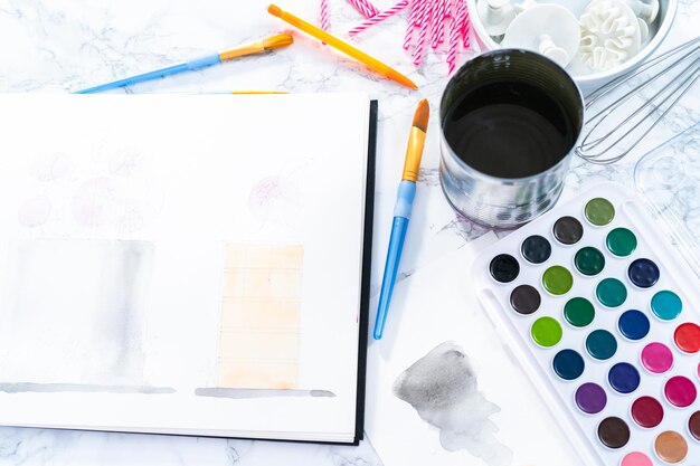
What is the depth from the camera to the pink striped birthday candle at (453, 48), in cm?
74.9
